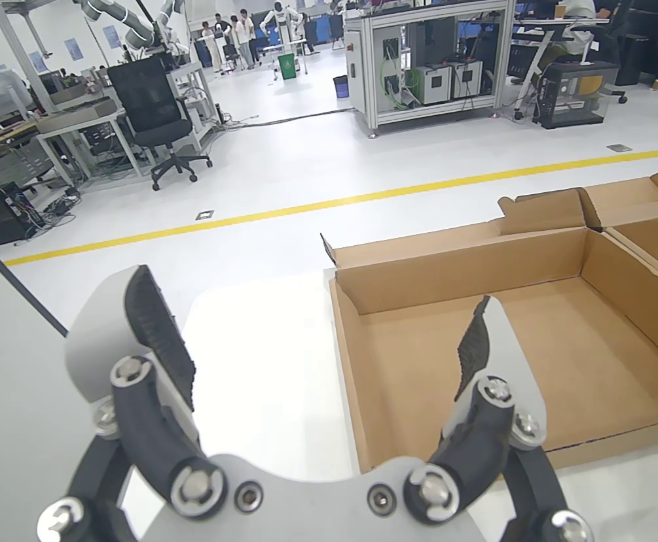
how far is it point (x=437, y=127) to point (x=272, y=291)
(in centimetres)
~295.9 cm
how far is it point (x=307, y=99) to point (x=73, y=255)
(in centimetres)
~355.8 cm
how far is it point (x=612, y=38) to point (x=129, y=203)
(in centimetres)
~461.1 cm
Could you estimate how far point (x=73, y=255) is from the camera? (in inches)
~83.5 in
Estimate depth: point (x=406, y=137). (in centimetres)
~281.7 cm
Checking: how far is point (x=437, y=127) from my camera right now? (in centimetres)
~288.9 cm
